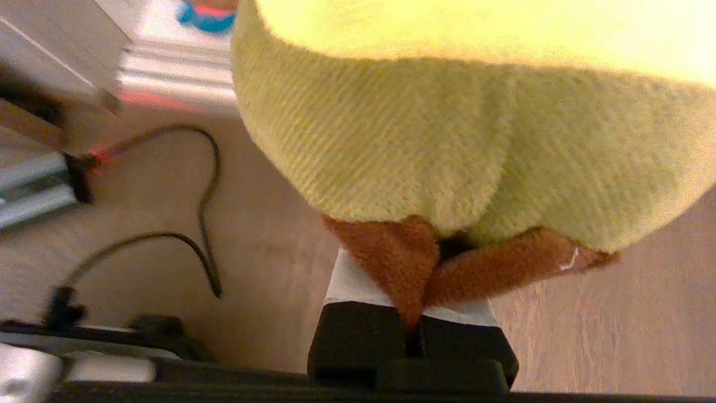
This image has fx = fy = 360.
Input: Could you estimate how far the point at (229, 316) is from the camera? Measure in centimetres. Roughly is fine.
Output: The camera is 68 centimetres from the point at (229, 316).
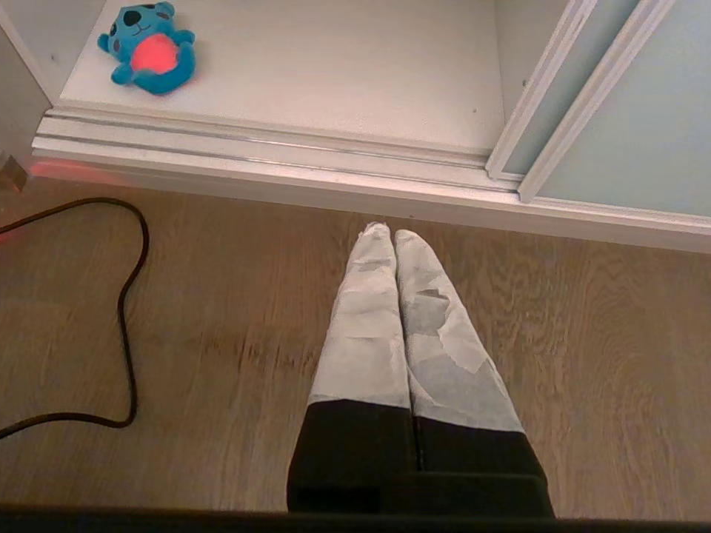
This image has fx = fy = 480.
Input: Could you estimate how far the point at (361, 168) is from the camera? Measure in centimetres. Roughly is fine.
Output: The camera is 78 centimetres from the point at (361, 168).
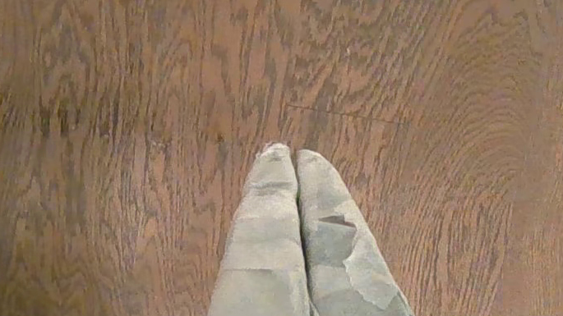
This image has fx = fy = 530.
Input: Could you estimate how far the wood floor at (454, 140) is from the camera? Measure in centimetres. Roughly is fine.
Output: The camera is 58 centimetres from the wood floor at (454, 140).
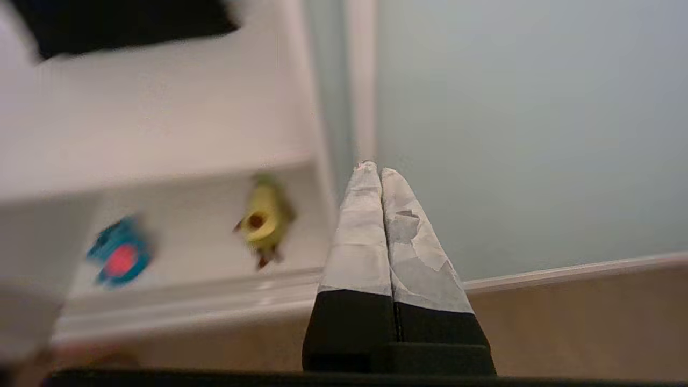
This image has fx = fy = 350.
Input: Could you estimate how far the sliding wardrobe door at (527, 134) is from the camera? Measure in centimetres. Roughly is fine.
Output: The camera is 49 centimetres from the sliding wardrobe door at (527, 134).
